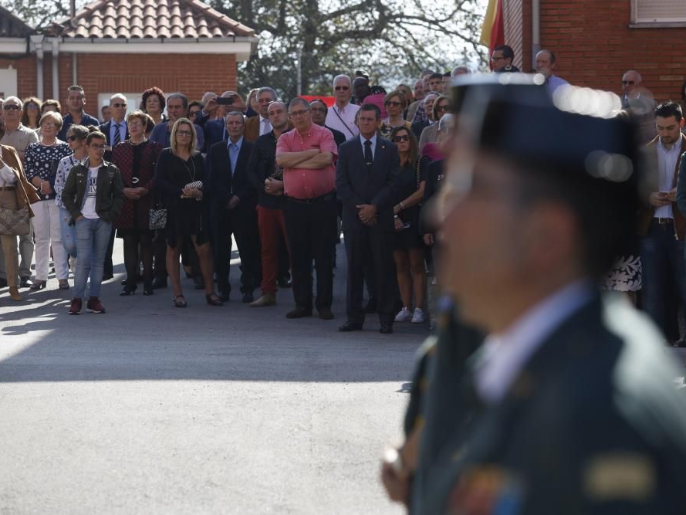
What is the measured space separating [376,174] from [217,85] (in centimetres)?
1666

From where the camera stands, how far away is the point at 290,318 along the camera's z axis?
1244 centimetres

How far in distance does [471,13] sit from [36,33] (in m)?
15.6

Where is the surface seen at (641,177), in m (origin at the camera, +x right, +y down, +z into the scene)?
(0.40, -0.11, 1.61)

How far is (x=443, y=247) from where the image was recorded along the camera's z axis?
1.74 m

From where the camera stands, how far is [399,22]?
1533 inches

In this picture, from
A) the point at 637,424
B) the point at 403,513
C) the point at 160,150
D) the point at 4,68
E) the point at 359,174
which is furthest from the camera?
the point at 4,68

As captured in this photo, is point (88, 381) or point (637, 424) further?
point (88, 381)

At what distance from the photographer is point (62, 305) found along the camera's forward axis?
43.1 feet

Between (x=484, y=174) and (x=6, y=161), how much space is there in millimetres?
12842

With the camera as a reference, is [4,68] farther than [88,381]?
Yes

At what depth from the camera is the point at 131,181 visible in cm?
1409

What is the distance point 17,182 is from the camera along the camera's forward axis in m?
13.7

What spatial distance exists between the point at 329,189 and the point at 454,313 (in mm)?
10465

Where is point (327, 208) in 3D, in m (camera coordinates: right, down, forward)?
(-0.16, -0.51, 12.40)

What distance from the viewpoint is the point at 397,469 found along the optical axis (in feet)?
6.99

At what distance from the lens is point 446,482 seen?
5.24ft

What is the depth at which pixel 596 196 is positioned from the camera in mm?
1553

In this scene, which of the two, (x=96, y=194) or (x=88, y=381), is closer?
(x=88, y=381)

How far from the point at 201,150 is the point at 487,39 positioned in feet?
19.6

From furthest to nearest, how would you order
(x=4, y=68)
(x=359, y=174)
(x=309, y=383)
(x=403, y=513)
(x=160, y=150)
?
(x=4, y=68) > (x=160, y=150) > (x=359, y=174) > (x=309, y=383) > (x=403, y=513)

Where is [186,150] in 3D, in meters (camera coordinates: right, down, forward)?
(-1.78, -1.22, 13.50)

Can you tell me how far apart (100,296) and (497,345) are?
41.7 feet
